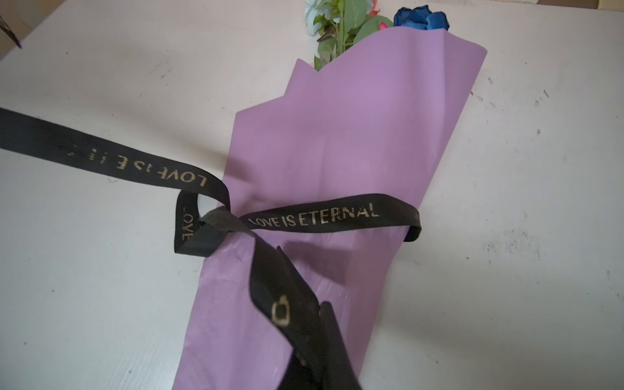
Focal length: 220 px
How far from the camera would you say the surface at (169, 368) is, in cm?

about 19.8 cm

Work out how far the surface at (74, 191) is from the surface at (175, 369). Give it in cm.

about 24.3 cm

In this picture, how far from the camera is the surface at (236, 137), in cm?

about 28.9 cm

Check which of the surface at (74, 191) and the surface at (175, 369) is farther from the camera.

the surface at (74, 191)

